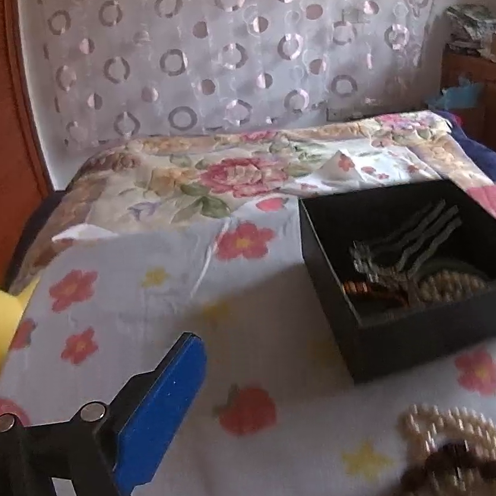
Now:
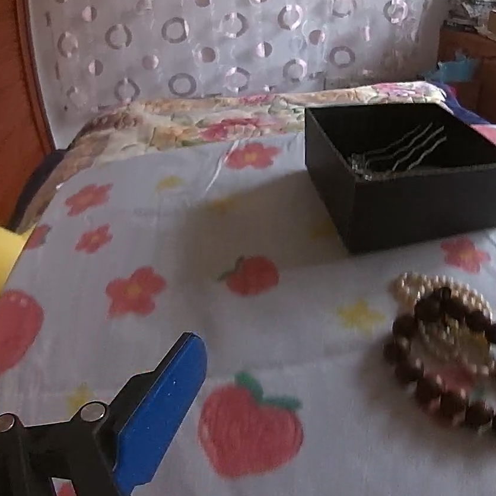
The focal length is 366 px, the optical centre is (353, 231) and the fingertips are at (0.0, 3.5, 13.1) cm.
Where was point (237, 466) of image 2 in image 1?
out of view
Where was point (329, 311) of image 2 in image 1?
[332, 455]
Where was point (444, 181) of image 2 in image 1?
[458, 308]
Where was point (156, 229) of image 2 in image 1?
[143, 340]
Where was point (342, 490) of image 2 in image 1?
out of view
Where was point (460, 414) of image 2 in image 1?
out of view
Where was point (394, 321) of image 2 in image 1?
[402, 470]
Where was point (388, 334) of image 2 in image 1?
[396, 483]
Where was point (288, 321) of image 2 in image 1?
[289, 467]
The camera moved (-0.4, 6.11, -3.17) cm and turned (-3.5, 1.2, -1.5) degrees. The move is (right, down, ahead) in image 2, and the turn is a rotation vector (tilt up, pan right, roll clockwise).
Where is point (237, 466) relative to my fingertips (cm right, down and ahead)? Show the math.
Same point in image 1: out of view, so can't triangulate
Depth ≈ 12.7 cm
Right of the camera ≈ -5.0 cm
Down from the camera ≈ 10.1 cm
Offset = (right, down, depth) - fingertips = (-5.0, 10.1, 12.7) - (0.0, 3.5, 13.1) = (-5.0, 6.6, -0.4) cm
If I closed now, would that point be between the fingertips? no
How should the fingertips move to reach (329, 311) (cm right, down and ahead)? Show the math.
Same point in image 1: (332, 455)
Lens distortion: too large to triangulate
Depth ≈ 20.1 cm
Right of the camera = (x - centre x) × depth / focal length = (329 - 353) × 20.1 / 366 = -1.3 cm
Down from the camera = (y - centre y) × depth / focal length = (311 - 231) × 20.1 / 366 = 4.4 cm
Offset = (right, down, depth) - fingertips = (-1.3, 4.4, 20.1) - (0.0, 3.5, 13.1) = (-1.3, 0.9, 7.0) cm
If I closed now, would that point be between the fingertips? no
